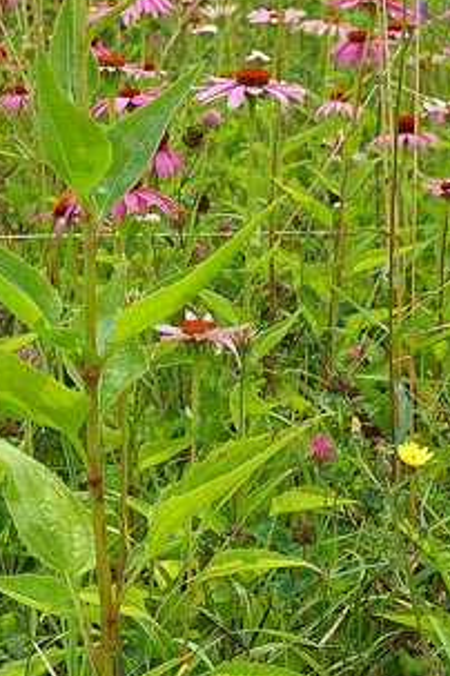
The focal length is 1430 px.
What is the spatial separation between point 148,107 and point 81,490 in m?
0.72

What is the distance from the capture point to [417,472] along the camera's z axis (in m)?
1.37

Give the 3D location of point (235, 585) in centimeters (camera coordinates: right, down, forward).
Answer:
(1, 21, 118)

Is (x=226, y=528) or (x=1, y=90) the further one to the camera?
(x=1, y=90)

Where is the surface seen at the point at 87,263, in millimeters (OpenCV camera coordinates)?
(-66, -36, 696)

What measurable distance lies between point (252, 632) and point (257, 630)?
0.06 feet

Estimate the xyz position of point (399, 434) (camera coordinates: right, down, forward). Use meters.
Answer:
(0.18, 0.10, 1.46)

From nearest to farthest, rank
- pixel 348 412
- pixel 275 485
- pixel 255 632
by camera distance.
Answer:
pixel 255 632 → pixel 275 485 → pixel 348 412

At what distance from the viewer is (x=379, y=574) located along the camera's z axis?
4.16 ft

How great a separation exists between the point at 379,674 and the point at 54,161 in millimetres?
683

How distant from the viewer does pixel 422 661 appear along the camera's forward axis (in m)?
1.15

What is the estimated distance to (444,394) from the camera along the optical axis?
5.38 ft

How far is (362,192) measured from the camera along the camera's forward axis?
214 centimetres

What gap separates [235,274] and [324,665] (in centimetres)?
83

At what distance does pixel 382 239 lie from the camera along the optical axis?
2.00 m

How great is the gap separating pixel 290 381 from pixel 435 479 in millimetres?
290

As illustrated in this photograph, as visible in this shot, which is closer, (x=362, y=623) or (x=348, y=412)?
(x=362, y=623)

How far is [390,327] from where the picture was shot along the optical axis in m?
1.38

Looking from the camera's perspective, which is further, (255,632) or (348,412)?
(348,412)

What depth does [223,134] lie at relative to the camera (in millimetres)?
2122

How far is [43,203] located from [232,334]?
29.9 inches

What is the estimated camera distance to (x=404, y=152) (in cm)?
215

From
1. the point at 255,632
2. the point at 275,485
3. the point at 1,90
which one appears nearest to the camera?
the point at 255,632
